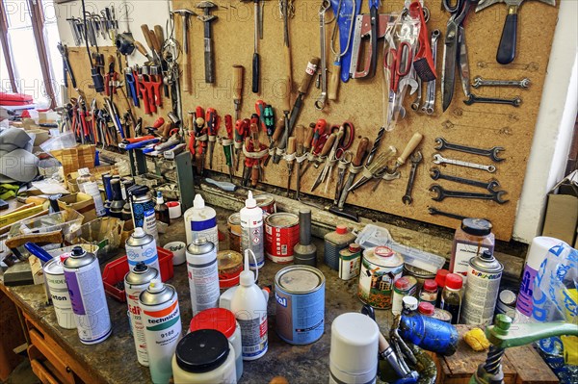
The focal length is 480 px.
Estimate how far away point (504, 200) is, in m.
1.13
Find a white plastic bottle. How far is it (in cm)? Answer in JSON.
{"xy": [250, 314], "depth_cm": 91.0}
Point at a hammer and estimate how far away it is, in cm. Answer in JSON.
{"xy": [186, 47], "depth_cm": 160.1}
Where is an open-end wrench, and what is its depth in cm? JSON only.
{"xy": [463, 194], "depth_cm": 118.1}
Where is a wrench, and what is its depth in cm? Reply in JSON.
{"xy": [432, 84], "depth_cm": 113.8}
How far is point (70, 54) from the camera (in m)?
2.17
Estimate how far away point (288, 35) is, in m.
1.34
